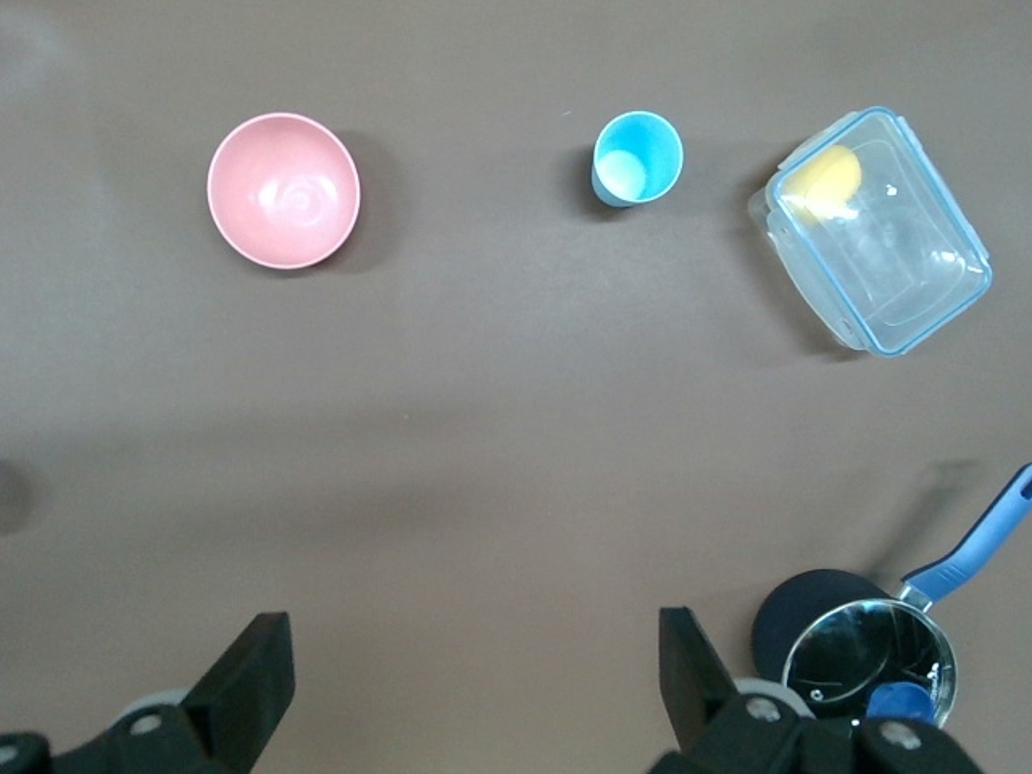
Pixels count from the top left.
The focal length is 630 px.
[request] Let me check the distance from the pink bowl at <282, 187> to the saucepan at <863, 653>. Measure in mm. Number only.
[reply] 736
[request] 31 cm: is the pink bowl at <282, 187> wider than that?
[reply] No.
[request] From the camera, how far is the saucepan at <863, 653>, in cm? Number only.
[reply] 62.6
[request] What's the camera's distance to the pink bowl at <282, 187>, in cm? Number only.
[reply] 59.2
